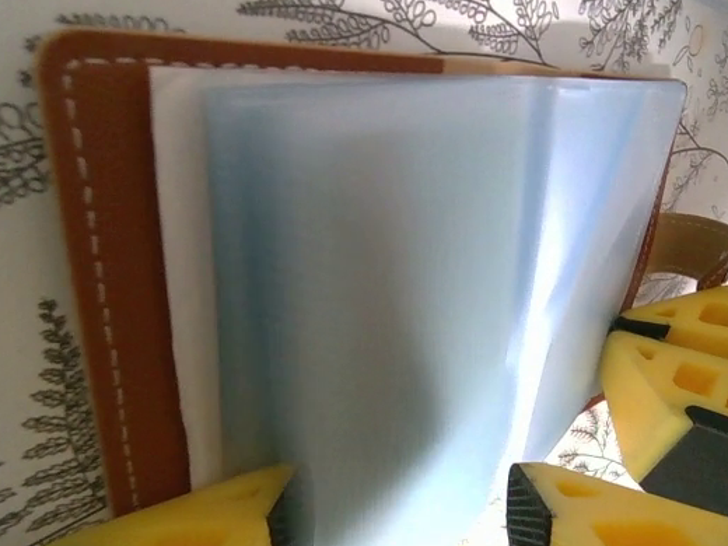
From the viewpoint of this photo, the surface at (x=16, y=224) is 0.065 m away.
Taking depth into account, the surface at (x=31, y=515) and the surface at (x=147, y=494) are 0.015 m apart.
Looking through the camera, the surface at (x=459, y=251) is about 0.102 m away.
